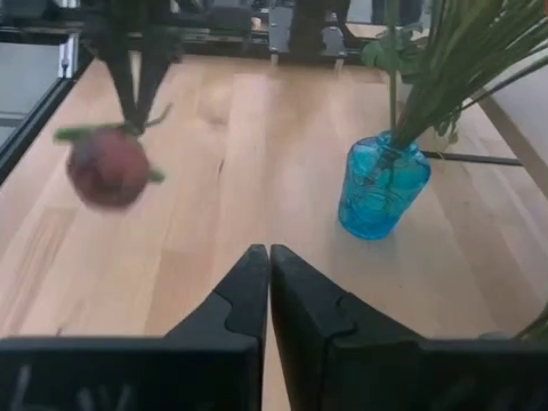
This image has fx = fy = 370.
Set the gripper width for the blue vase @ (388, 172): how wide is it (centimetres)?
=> 6.4
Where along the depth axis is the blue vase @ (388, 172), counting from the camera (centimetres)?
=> 30.9
